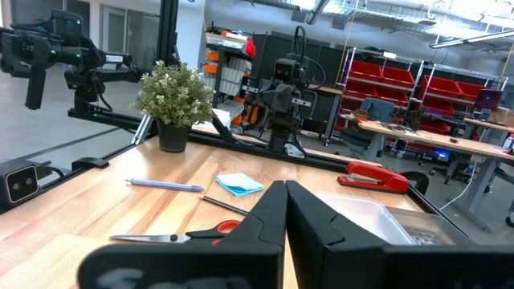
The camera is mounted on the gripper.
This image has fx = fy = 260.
Operator: Left or right: where is the dark pencil relative to the jaws?
Robot: left
Operator: In the direction the fingers point, how far is the dark pencil ahead of the jaws (inches)? Digits only.
Robot: 12
